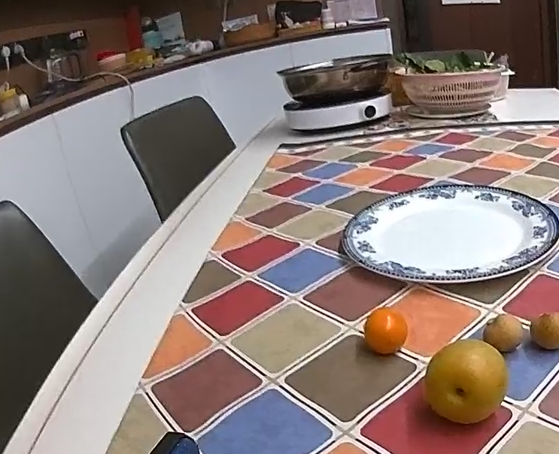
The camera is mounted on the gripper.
Q1. 3 meters: is the spot at pixel <49, 65> farther than that from the camera? Return JSON.
A1. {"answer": false}

Q2. what is distance of the spot at pixel <53, 234> to the camera
(in m) Return JSON.
A2. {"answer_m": 1.096}

Q3. Measured from the camera, is the spot at pixel <258, 165> farther than the spot at pixel <246, 310>? Return JSON.
A3. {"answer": true}

Q4. How much is the distance from the spot at pixel <443, 174> to the spot at pixel <53, 234>? (in m) Return JSON.
A4. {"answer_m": 0.944}

Q5. What depth would a depth sensor at the camera report for the spot at pixel <366, 334>? (in m) Return JSON.
A5. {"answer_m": 0.305}

Q6. How far back from the lens is the spot at pixel <498, 53>? (in m) Return JSON.
A6. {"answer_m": 2.300}

Q7. Does the spot at pixel <443, 174> sit beyond the 0.5 meters mark from the camera? Return JSON.
A7. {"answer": true}

